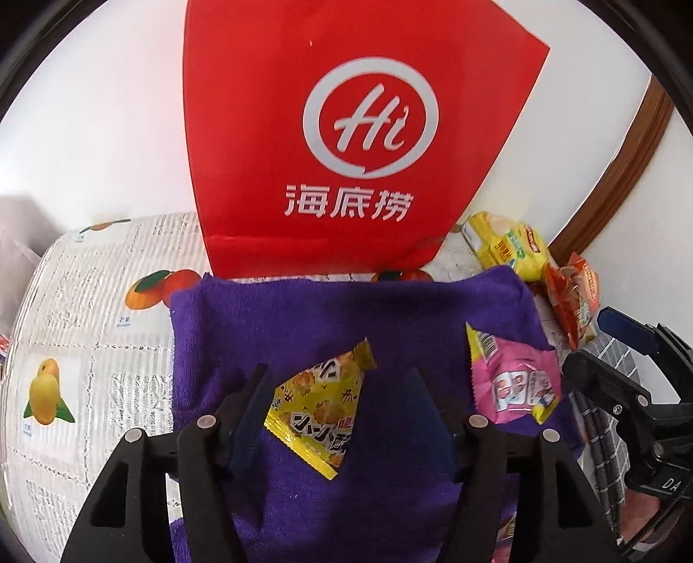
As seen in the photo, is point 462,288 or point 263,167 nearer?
point 263,167

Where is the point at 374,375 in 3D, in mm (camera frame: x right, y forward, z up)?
(24, 197, -57)

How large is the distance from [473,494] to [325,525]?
13.6 cm

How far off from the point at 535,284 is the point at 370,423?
0.35 meters

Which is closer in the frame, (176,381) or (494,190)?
(176,381)

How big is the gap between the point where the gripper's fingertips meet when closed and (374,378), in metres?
0.07

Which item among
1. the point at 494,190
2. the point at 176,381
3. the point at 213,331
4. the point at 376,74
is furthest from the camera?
the point at 494,190

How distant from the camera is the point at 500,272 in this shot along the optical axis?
0.27 m

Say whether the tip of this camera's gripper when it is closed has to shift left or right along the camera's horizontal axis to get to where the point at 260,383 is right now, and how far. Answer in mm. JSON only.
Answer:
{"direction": "left", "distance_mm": 32}

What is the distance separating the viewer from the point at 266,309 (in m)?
0.19

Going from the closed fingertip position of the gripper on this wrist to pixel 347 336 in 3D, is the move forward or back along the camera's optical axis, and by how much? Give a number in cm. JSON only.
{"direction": "forward", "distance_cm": 7.8}

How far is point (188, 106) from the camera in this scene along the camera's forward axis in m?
0.10

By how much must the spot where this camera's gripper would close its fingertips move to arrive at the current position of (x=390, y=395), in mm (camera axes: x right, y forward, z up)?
(37, 61, -37)

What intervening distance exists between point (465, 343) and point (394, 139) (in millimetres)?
189

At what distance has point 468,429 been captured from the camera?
6.9 centimetres

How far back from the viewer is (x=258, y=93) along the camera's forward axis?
10.4 cm

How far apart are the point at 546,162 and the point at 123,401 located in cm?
60.2

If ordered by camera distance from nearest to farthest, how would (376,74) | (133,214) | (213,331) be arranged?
(376,74) → (213,331) → (133,214)

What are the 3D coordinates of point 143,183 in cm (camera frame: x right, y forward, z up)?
(-22.7, 21.9, 13.4)

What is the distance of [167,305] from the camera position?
198mm

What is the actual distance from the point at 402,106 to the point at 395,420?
0.691ft

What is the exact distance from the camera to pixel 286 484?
139mm

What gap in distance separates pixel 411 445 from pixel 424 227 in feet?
0.58

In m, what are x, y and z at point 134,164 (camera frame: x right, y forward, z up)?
(-0.228, 0.196, 0.149)

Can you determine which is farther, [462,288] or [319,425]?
[462,288]

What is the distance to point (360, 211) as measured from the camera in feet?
0.63

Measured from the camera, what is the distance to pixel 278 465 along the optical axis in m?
0.14
